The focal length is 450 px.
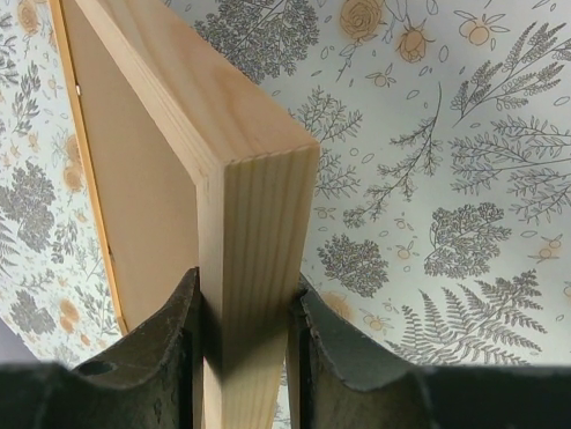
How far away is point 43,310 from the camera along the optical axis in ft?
2.243

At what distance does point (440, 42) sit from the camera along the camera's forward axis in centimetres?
29.1

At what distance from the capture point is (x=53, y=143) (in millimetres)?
495

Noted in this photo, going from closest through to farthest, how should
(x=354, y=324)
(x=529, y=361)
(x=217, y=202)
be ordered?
(x=217, y=202) < (x=529, y=361) < (x=354, y=324)

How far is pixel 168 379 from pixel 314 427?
0.026 m

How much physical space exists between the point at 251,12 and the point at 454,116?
162mm

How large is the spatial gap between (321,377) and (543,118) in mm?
278

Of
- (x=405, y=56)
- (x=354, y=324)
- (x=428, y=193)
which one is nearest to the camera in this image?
(x=405, y=56)

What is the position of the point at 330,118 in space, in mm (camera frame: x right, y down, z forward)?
(33, -71, 343)

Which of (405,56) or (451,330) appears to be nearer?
(405,56)

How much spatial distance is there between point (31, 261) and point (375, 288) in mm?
509

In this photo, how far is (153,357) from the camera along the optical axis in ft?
0.258

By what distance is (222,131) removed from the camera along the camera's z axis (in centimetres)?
10.0

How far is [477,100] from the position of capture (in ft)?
0.971

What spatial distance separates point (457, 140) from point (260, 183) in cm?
25.0

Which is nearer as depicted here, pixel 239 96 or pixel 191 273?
pixel 239 96

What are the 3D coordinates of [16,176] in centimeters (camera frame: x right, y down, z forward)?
(-34.4, -4.9, 55.5)

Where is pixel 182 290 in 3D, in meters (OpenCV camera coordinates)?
(-0.028, 0.021, 0.121)

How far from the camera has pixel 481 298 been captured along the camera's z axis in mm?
353

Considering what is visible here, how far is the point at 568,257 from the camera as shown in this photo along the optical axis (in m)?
0.314

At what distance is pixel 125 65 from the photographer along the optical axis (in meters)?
0.141

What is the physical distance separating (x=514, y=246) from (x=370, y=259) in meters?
0.107

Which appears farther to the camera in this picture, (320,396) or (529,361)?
(529,361)
